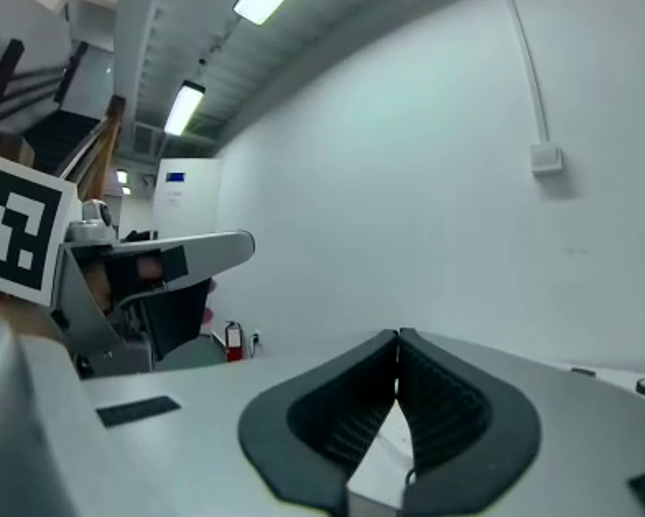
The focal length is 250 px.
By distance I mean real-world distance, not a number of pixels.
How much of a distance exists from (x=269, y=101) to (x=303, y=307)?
2.005m

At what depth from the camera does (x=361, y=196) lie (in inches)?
42.88

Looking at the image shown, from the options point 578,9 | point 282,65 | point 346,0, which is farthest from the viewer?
point 282,65

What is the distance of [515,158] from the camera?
548mm

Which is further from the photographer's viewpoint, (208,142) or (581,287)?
(208,142)

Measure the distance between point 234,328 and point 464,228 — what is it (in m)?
1.918

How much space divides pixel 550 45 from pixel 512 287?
0.838m

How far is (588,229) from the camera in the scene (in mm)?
398

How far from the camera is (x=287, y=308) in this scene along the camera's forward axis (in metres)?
1.570

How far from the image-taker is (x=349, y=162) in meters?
1.166

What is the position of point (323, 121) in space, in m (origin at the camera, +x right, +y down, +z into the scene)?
(-0.031, -0.827, 1.394)

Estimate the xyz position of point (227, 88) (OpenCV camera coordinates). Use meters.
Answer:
(-1.247, -1.924, 2.594)

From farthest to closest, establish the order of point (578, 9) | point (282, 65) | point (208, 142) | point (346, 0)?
point (208, 142), point (282, 65), point (346, 0), point (578, 9)

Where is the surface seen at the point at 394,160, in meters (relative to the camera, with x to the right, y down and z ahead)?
(0.282, -0.402, 0.939)

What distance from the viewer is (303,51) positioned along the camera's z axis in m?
1.805

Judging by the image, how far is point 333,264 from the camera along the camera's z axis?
122.7 centimetres

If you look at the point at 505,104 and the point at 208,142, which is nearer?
the point at 505,104

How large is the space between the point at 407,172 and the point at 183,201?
337.5cm

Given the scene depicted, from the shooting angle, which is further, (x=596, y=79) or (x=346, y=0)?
(x=346, y=0)

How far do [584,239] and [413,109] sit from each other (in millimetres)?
811

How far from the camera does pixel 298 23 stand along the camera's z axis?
1505 millimetres

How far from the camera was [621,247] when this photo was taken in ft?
1.084

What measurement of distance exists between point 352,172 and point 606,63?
110.8cm
